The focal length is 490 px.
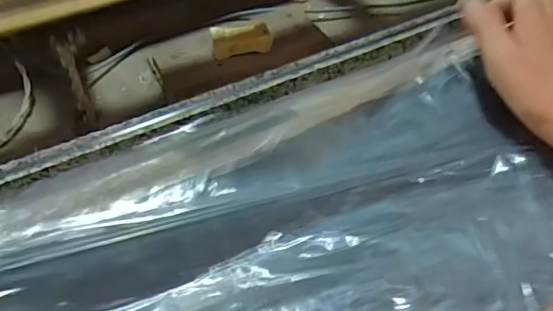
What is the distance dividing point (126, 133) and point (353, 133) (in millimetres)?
169

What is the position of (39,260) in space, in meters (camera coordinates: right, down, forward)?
(-0.139, 0.062, 0.289)

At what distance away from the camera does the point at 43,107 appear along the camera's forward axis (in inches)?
16.00

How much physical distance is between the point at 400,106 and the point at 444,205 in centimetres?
9.8

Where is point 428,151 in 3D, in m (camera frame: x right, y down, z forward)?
(0.114, -0.003, 0.368)

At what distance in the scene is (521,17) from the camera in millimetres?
381

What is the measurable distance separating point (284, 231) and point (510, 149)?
0.591 ft

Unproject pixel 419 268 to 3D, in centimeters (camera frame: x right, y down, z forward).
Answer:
(9.0, 7.1, 31.0)

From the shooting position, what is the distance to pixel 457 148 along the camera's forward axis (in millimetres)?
370

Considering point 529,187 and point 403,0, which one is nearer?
point 529,187

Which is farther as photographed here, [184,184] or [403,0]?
[403,0]

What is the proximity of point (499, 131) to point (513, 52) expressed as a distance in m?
0.061

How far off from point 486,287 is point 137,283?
213 millimetres

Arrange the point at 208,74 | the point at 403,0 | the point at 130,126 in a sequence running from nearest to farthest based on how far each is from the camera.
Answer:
1. the point at 130,126
2. the point at 208,74
3. the point at 403,0

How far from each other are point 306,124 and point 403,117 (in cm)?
8.2

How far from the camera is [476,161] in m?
0.359

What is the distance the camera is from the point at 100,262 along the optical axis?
0.982 ft

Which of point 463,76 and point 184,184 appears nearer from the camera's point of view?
point 184,184

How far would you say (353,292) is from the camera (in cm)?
29.4

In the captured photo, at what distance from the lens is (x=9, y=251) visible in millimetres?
286

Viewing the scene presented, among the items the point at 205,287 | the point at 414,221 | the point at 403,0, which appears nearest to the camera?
the point at 205,287

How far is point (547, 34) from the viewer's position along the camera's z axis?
36.2 centimetres

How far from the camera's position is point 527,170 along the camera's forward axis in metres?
0.354
